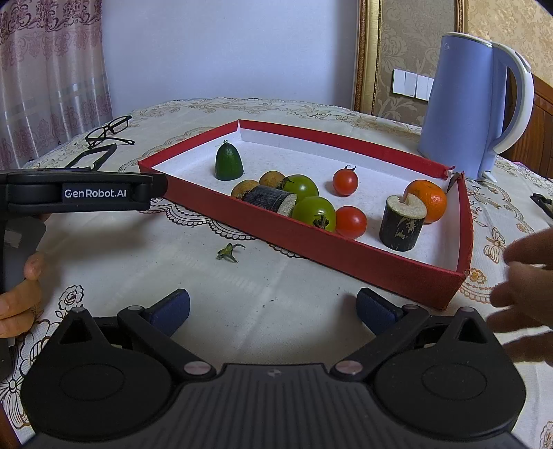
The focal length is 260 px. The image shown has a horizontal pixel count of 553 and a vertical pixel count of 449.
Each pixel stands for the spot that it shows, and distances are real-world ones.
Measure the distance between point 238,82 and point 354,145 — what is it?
82.4 centimetres

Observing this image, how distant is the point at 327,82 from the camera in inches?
33.40

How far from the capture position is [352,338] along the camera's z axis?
13.2 cm

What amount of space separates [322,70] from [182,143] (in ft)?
2.566

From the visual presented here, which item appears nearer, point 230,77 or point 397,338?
point 397,338

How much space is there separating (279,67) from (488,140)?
2.679 ft

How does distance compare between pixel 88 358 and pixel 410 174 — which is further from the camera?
pixel 410 174

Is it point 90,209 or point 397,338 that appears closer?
point 397,338

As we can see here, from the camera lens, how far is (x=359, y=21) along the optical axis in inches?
24.04

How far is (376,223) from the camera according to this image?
8.59 inches

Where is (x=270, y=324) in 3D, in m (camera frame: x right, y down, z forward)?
(-0.002, 0.054, 0.142)

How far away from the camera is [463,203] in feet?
0.645

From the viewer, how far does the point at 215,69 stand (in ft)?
2.942

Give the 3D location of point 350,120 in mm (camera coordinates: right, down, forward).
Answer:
(169, -242, 512)

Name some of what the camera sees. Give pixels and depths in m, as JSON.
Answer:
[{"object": "green stem scrap", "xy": [229, 252], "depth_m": 0.190}, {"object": "avocado", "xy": [229, 166], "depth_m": 0.266}, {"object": "tray", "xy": [311, 241], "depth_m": 0.167}]

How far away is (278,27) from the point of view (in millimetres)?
750

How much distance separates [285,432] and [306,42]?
1044mm

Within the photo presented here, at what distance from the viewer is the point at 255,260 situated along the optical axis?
183 mm
